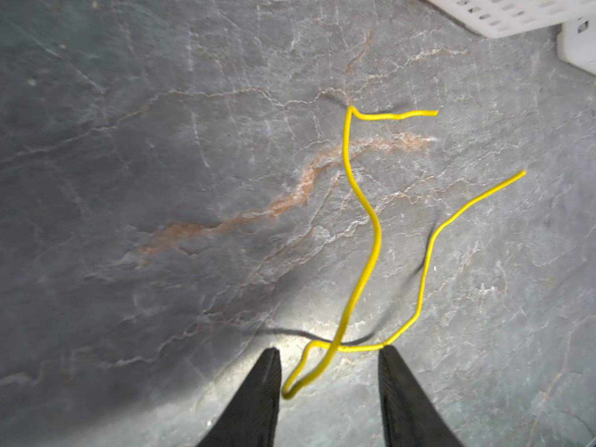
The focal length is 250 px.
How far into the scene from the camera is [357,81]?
0.451ft

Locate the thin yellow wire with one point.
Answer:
[379,232]

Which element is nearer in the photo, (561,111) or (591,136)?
(561,111)

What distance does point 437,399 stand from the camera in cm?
16.8

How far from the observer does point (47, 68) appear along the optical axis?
97 millimetres

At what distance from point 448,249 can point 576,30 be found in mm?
219

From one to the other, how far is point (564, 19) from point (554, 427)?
33.6 cm

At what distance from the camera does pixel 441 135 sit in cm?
16.1

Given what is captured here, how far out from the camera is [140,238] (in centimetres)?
10.7

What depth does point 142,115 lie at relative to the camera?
0.348 ft

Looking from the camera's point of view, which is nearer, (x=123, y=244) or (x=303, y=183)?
(x=123, y=244)

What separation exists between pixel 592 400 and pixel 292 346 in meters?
0.388

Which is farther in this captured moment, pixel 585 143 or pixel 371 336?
pixel 585 143

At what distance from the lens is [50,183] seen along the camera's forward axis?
0.098 meters

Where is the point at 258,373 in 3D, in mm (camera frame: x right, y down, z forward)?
(-12, 44, 81)

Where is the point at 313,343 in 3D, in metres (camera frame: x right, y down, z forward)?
(0.009, 0.059, 0.134)

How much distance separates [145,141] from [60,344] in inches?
2.97

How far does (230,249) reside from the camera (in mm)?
119
